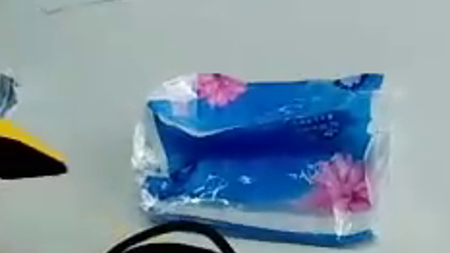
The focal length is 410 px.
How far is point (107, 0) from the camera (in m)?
0.465
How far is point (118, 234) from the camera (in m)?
0.226
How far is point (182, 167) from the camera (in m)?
0.230
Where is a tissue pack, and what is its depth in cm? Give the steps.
Pixel: (271, 155)
Opposite edges: (132, 160), (385, 160)
Size in the image = 385 - 132 = 253 px
Actual size ≈ 13.7 cm
Distance from the camera = focal length × actual size / size in the image = 410 × 13.7 / 253 = 22.2 cm
